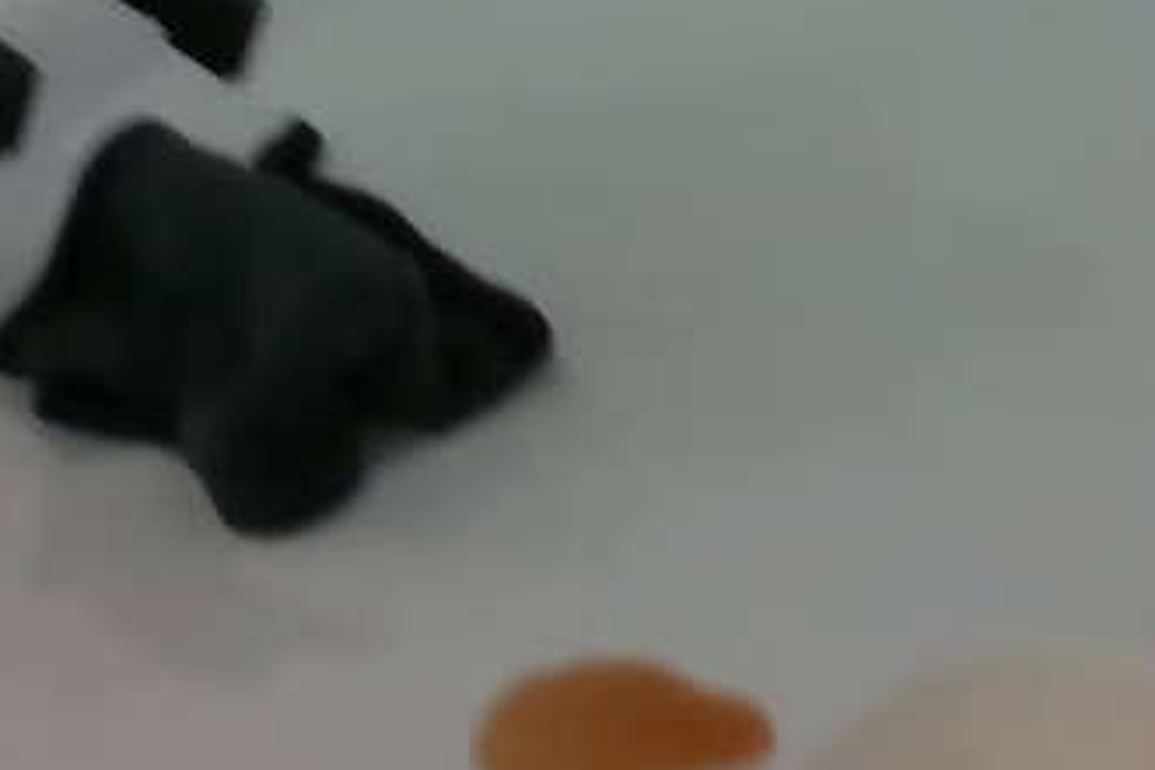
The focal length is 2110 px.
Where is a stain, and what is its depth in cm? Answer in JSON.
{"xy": [603, 733], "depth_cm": 35.5}
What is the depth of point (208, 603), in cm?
38.5
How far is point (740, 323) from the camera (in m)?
0.451
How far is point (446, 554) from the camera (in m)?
0.393
